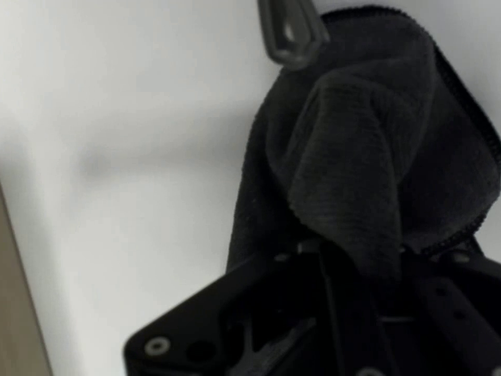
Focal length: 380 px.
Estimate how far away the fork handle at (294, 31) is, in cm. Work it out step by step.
Physical size ≈ 2.1 cm
Opposite edges: (262, 36), (325, 28)
Size in pixels = √((325 − 262)² + (36 − 28)²) = 64 px
Distance from the camera = focal length × physical size ÷ size in pixels = 380 × 2.1 ÷ 64 = 12.5 cm
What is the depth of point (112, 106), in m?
0.169
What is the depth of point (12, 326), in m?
0.162
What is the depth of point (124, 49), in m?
0.166
